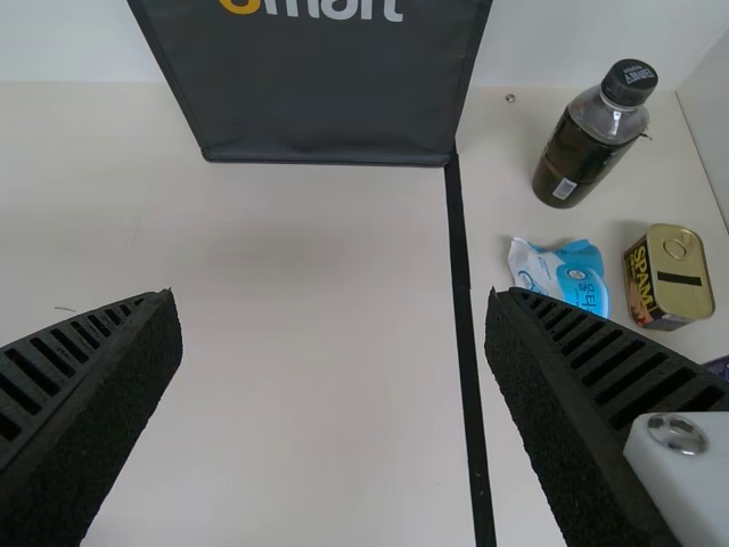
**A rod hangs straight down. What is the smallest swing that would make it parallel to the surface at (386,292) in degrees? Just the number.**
90

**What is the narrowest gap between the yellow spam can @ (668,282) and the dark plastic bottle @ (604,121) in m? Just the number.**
0.070

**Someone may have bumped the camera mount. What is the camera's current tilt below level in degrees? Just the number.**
64

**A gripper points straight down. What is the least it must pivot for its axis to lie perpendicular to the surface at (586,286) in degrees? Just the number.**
15

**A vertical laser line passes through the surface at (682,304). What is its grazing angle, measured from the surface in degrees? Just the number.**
88

